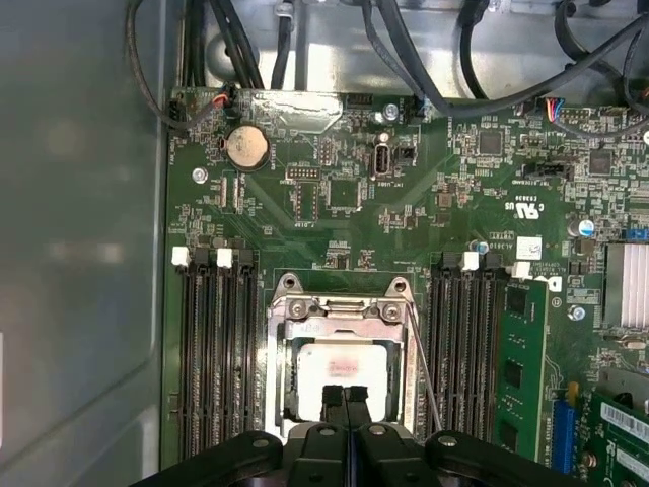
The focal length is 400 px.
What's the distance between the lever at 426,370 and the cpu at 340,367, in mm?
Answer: Roughly 41 mm.
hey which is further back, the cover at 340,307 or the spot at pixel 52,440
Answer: Looks like the cover at 340,307.
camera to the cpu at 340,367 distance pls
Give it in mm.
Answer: Roughly 196 mm.
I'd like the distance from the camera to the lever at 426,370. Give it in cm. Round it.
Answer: That's 19 cm.
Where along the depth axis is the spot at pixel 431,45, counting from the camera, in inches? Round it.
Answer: It's about 9 in away.
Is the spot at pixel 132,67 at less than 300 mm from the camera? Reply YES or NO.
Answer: YES
